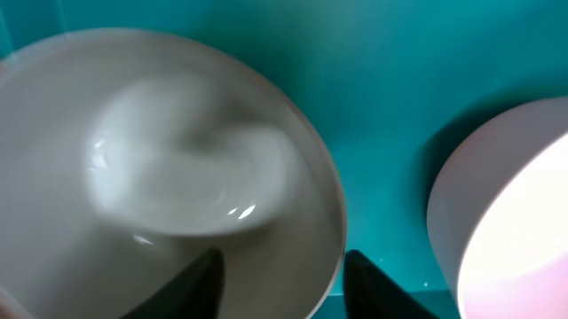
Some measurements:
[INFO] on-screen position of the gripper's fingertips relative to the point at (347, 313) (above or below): Above
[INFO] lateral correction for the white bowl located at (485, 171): Right
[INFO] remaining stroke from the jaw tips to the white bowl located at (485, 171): 1.8 cm
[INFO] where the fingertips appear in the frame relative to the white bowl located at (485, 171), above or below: Below
